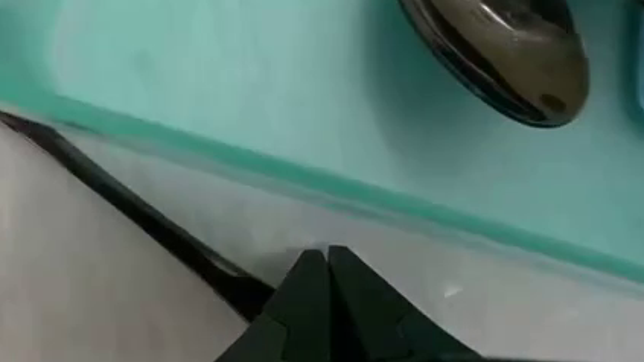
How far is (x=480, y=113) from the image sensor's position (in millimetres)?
128

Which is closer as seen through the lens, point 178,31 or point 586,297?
point 178,31

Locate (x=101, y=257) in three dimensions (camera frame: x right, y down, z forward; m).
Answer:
(-0.047, 0.016, 0.100)

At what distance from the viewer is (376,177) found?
11.8 centimetres

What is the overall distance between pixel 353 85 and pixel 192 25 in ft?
0.130

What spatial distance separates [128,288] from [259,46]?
61 mm

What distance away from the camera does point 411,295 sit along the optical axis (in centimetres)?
11.9

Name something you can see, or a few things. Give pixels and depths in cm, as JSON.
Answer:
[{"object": "teal rectangular plastic tray", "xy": [233, 64], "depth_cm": 11.1}]

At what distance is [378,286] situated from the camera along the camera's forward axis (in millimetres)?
86

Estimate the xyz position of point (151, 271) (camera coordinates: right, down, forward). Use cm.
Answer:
(-3.7, 1.9, 10.3)

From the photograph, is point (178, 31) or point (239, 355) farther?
point (178, 31)

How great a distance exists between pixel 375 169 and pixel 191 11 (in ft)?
0.182

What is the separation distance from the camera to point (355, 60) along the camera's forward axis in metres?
0.120

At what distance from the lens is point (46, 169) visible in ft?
0.323

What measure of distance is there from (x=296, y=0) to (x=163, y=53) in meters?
0.034

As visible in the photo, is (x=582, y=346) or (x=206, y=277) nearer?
(x=206, y=277)

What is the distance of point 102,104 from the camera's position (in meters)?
0.102

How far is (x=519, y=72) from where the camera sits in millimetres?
110
